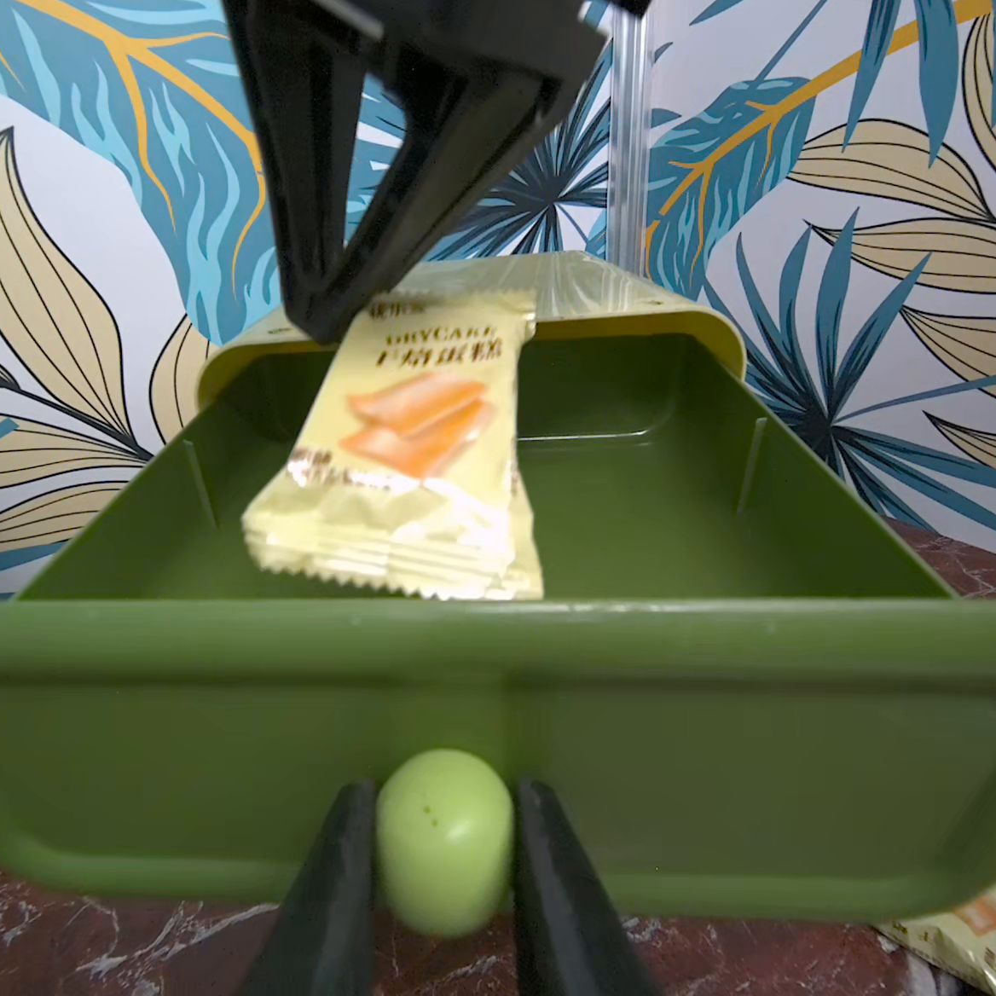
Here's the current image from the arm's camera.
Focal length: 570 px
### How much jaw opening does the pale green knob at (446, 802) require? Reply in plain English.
roughly 0.8 in

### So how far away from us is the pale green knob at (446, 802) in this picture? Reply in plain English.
Estimated at 3.2 in.

